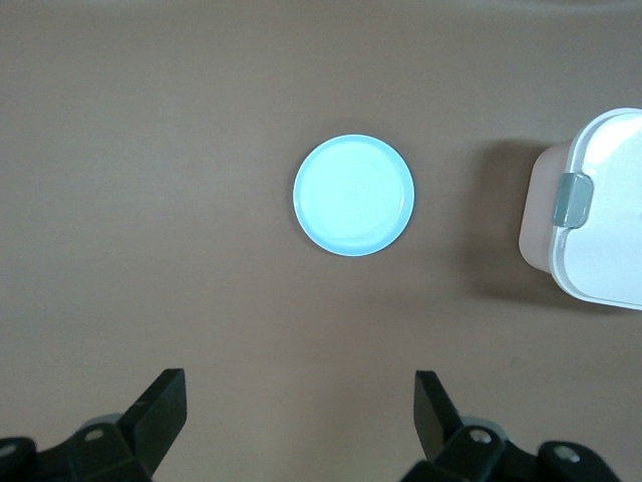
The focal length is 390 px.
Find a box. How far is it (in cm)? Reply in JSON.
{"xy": [612, 201], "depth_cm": 46.6}
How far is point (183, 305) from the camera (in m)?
0.63
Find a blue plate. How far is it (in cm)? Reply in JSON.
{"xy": [353, 196], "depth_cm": 61.3}
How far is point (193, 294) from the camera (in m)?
0.63
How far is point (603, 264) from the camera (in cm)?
47.4
